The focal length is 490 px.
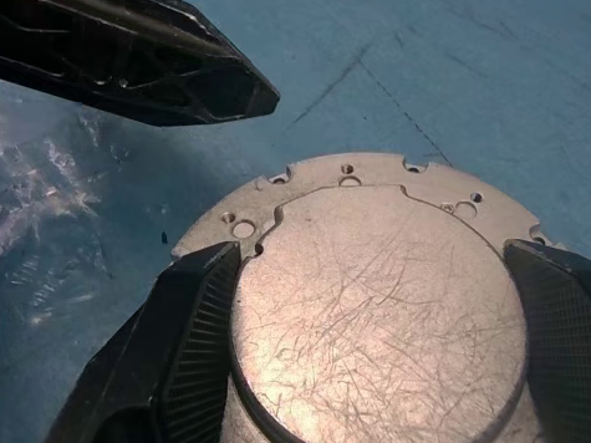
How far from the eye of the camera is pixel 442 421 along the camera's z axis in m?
0.081

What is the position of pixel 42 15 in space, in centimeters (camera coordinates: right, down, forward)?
(-4.8, -3.9, 9.3)

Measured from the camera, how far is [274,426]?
0.083 meters

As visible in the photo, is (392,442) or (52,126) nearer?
(392,442)

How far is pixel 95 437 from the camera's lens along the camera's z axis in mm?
59

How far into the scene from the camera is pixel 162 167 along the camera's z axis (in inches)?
6.81

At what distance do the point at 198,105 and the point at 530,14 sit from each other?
0.205 metres

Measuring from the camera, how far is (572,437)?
2.97 inches

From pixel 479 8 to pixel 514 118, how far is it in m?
0.080

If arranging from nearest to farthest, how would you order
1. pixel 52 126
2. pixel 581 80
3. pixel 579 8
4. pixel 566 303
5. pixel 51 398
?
pixel 566 303
pixel 51 398
pixel 52 126
pixel 581 80
pixel 579 8

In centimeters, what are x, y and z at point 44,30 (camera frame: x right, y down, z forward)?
(-4.9, -3.7, 9.5)

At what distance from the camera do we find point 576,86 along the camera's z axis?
21.1 cm

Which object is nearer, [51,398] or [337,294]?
[337,294]

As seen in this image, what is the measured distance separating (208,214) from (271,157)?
69 mm

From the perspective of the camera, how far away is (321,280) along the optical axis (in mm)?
98

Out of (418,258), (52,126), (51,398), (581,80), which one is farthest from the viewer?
(581,80)

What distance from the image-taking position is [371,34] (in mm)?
223

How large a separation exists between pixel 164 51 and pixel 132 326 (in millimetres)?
58

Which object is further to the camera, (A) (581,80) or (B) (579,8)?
(B) (579,8)

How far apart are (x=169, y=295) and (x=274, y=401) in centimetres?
2.5

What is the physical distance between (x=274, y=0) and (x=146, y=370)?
209 mm

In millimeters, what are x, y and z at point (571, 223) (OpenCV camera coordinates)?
(97, 1, 168)

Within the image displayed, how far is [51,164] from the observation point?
171 mm
